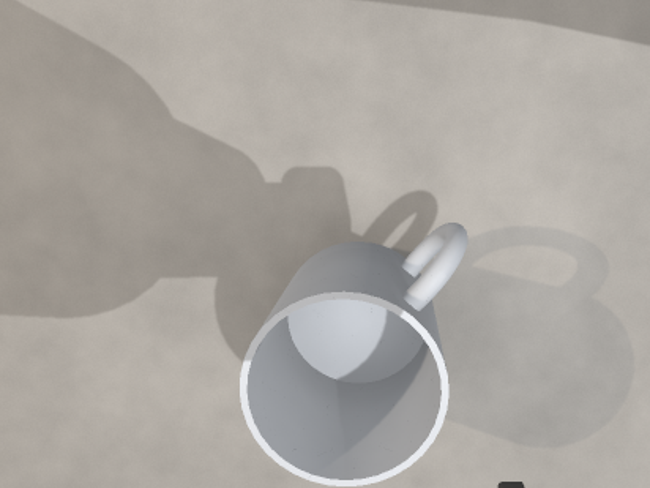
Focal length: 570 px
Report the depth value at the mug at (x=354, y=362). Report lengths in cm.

The camera is 32cm from the mug at (x=354, y=362).

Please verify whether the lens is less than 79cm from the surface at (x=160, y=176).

yes

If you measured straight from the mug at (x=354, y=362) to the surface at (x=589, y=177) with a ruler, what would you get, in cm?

It comes to 16cm.

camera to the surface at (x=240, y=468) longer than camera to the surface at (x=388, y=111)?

yes

